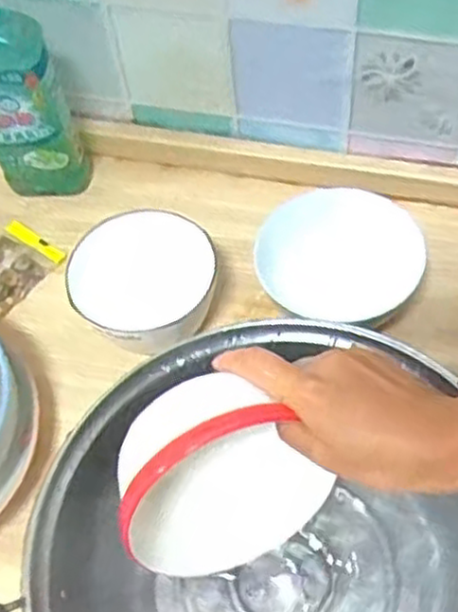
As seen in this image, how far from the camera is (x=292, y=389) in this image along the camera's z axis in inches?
14.82

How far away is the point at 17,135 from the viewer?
2.085 ft

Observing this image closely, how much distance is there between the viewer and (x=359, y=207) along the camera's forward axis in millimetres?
577

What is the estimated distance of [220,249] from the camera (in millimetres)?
648

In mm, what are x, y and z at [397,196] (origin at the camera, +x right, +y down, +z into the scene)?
(147, -94, 655)

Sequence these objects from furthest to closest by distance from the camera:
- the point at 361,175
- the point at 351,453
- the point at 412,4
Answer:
the point at 361,175 > the point at 412,4 > the point at 351,453

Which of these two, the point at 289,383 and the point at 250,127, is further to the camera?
the point at 250,127

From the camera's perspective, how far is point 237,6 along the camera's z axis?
57.8 cm

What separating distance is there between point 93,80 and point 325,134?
0.205 m

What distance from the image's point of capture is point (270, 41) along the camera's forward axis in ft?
1.949

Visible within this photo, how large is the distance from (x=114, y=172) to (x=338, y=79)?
0.223 meters

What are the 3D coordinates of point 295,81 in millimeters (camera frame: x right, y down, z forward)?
(54, -180, 615)

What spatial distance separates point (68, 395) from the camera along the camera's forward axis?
581mm

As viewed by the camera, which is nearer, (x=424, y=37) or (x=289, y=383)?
(x=289, y=383)

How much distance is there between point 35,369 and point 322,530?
10.44 inches

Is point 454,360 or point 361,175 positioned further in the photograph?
point 361,175

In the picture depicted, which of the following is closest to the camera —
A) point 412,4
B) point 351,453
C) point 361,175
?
point 351,453

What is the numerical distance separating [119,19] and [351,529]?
1.410ft

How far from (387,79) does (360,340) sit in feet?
0.782

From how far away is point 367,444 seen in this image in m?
0.364

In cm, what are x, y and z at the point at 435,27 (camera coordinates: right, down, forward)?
(14.7, -19.7, 54.1)

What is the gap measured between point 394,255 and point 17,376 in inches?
11.45

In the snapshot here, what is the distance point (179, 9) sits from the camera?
0.595 m
